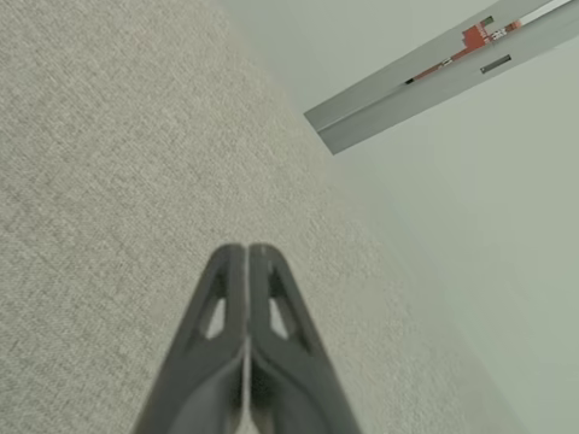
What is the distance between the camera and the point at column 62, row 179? 20.6 centimetres.
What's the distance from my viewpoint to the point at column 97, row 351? 19.1 centimetres.
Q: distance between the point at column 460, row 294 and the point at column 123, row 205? 78.2 centimetres.
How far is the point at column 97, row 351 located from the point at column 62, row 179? 6.3 centimetres.
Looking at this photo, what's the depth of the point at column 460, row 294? 92.7 centimetres.
